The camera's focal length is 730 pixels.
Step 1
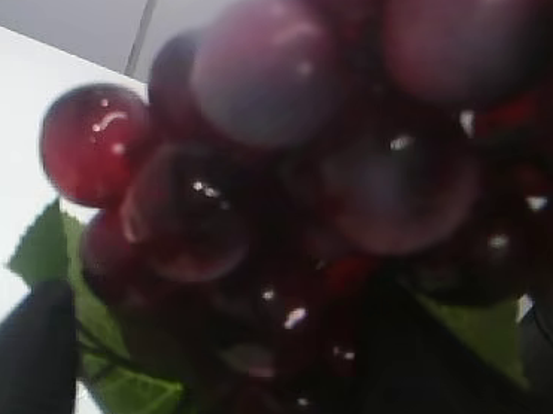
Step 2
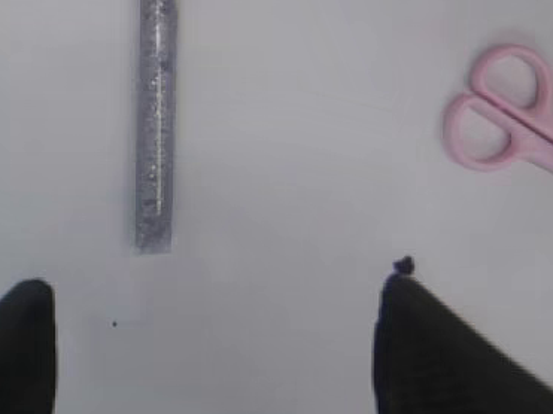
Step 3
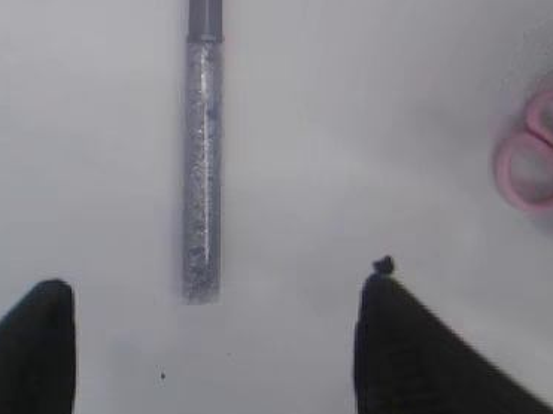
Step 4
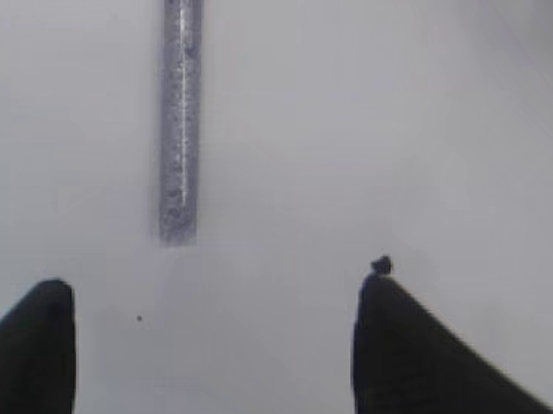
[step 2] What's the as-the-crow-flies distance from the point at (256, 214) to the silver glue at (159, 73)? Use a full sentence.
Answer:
The distance of the point at (256, 214) from the silver glue at (159, 73) is about 6.8 cm.
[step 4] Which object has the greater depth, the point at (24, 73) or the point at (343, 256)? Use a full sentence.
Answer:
Between the point at (24, 73) and the point at (343, 256), the object deeper in the scene is the point at (343, 256).
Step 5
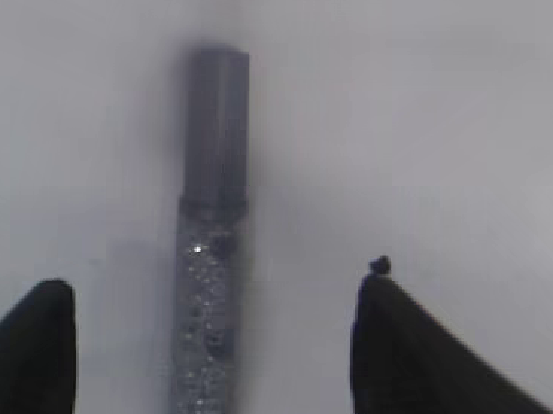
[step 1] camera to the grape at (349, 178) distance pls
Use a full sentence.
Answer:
The distance from the camera to the grape at (349, 178) is 9.1 cm.
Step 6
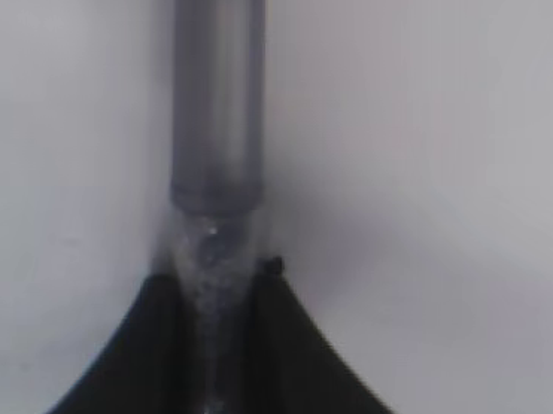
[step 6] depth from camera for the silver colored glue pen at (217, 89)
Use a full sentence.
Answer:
The camera sees the silver colored glue pen at (217, 89) at a depth of 10.1 cm.
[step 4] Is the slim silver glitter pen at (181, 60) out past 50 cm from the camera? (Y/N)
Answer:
N
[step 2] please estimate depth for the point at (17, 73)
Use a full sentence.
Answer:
The estimated depth of the point at (17, 73) from the camera is 25.7 cm.
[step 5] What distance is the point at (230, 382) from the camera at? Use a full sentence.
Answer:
The distance from the camera to the point at (230, 382) is 14.6 cm.
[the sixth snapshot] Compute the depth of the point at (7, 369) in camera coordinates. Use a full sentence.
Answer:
The point at (7, 369) has a depth from the camera of 12.2 cm.
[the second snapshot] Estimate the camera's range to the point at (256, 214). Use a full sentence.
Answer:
The camera is separated from the point at (256, 214) by 28.9 cm.
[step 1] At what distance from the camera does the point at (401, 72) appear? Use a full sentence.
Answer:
Relative to the camera, the point at (401, 72) sits at a depth of 8.6 cm.
